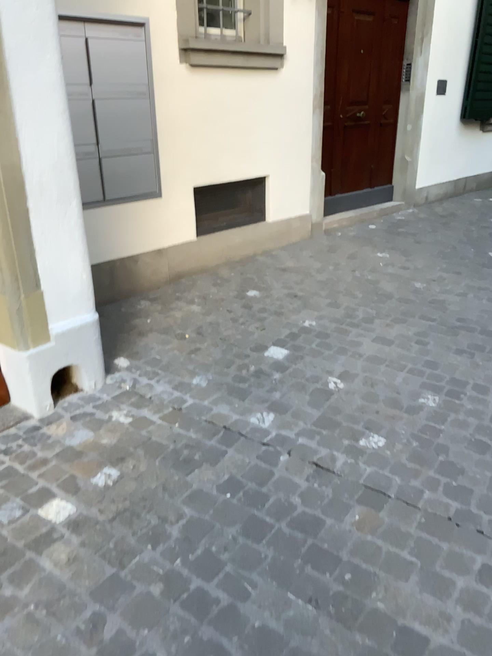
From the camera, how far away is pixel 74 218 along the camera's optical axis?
2.33 m

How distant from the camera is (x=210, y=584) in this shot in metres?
1.55

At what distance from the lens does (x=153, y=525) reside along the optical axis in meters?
1.76

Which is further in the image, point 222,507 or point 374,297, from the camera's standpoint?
point 374,297

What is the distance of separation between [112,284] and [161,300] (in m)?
0.32

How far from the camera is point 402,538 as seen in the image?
1.71 meters

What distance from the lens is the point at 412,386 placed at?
2551 millimetres

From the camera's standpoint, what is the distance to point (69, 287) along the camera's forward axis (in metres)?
2.34

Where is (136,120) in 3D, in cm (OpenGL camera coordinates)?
(-67, 123, -334)

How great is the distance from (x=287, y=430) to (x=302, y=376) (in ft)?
1.48

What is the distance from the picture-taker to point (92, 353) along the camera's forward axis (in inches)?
98.0

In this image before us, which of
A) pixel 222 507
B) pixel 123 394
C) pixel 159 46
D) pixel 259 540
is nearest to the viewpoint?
pixel 259 540

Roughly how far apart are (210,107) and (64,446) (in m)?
2.55

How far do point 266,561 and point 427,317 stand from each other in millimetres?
2075

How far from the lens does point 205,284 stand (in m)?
3.82

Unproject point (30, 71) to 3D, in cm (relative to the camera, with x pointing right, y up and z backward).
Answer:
(-78, 91, -200)

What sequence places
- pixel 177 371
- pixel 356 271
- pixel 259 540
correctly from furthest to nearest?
pixel 356 271 > pixel 177 371 > pixel 259 540

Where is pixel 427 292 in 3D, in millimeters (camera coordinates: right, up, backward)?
(1225, 192, -3658)

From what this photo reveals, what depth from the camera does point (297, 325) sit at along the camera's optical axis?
125 inches

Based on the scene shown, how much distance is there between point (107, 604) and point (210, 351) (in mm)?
1564

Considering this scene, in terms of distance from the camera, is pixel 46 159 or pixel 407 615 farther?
pixel 46 159

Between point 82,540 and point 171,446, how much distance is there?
0.54 metres

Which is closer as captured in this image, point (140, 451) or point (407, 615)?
point (407, 615)
